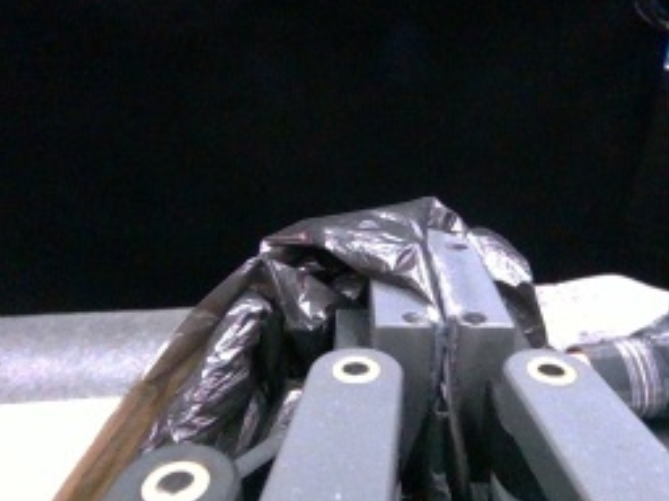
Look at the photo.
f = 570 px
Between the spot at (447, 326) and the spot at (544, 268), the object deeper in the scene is the spot at (544, 268).
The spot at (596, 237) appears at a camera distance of 1.45 m.
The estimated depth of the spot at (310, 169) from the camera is 1.35 m.
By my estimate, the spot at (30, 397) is 1.35 m from the camera.
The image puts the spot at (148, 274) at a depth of 1.51 m.
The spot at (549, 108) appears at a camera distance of 1.28 m.
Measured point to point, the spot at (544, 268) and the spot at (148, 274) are 1.04 m apart.
